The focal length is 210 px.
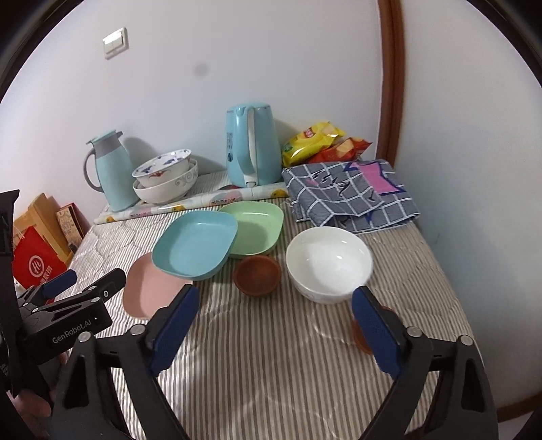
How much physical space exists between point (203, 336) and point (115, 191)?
50.1cm

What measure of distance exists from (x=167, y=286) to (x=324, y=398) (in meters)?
0.299

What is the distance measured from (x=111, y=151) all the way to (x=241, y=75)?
41.8 cm

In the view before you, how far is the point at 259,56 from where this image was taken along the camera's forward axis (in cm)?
41.0

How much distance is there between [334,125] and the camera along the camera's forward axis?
1.851 ft

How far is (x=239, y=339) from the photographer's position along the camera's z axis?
25.7cm

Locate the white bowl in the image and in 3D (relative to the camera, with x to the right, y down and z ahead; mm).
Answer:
(329,264), at (84, 51, 316)

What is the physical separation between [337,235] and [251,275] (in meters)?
0.148

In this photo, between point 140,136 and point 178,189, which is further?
point 140,136

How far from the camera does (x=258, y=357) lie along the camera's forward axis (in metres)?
0.238

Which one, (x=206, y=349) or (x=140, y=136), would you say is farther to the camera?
(x=140, y=136)

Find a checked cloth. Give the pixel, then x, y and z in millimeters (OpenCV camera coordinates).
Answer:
(349, 196), at (156, -73, 416)

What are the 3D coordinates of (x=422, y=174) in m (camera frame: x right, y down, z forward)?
(0.414, -0.162, 0.463)

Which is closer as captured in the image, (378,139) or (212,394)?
(212,394)

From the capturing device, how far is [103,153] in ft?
1.320

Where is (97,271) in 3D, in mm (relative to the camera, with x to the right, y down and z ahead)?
(-423, 95, 355)

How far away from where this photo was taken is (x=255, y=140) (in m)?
0.439

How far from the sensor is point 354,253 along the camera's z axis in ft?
0.984

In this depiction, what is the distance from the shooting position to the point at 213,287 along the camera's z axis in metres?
0.324
